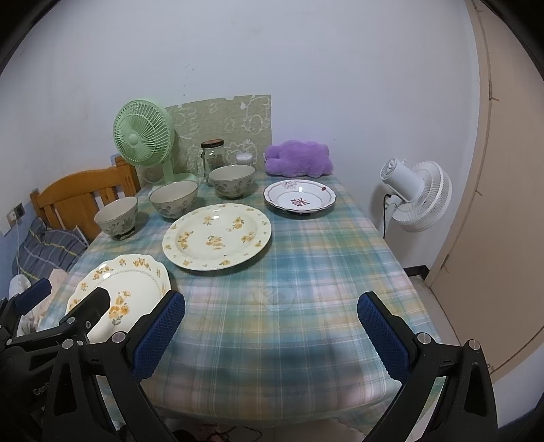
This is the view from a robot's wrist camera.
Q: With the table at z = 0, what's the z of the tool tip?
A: about 14.0 centimeters
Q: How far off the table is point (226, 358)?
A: about 0.0 centimeters
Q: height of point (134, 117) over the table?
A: about 26.6 centimeters
